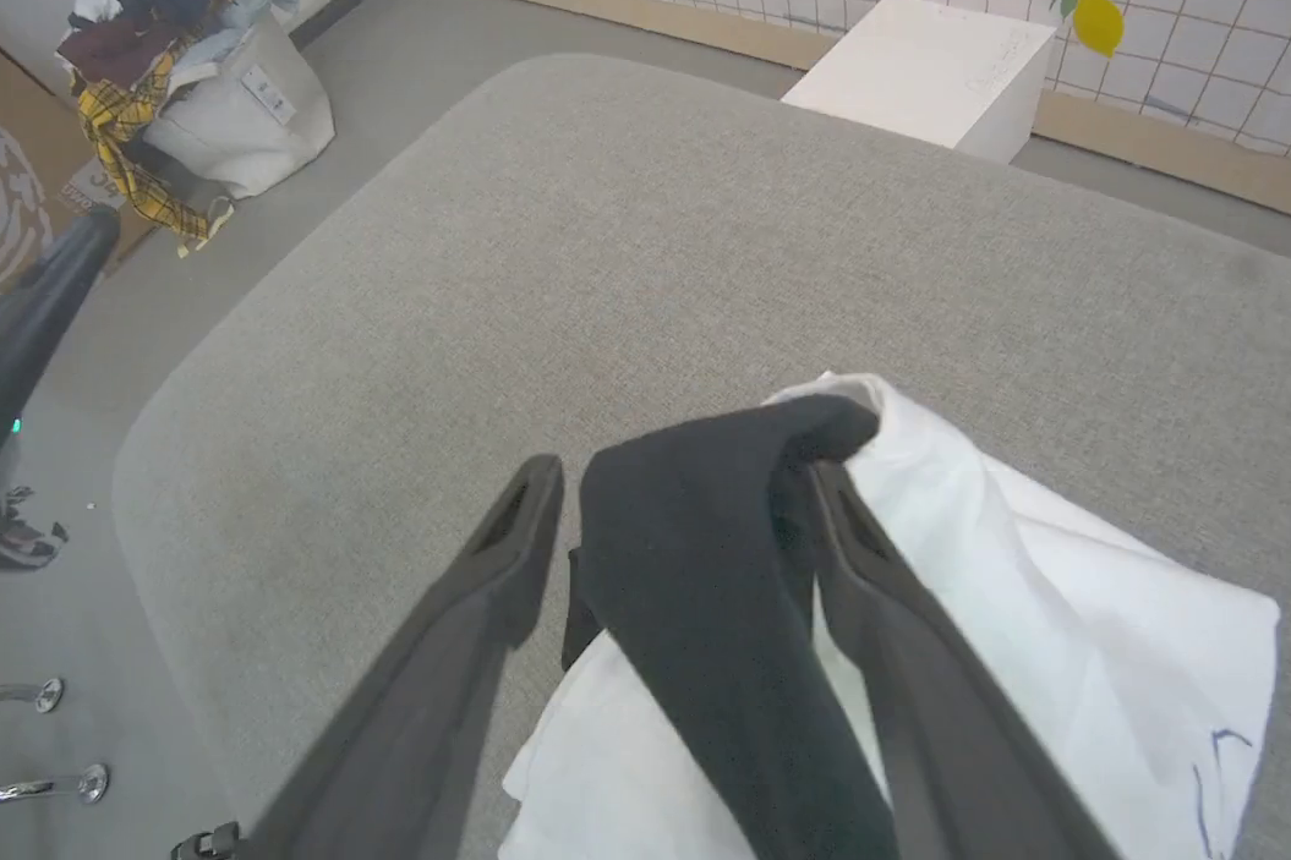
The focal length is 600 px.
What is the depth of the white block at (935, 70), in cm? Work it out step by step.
Physical size ≈ 24.5 cm
Edge pixels: (837, 43), (1037, 98)
Apparent size = sqrt((1037 - 837)^2 + (98 - 43)^2) = 207 px
Distance = focal length * physical size / apparent size = 600 * 24.5 / 207 = 71.0 cm
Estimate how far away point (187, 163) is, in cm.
125.6
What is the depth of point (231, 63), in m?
1.117
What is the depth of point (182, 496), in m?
0.360
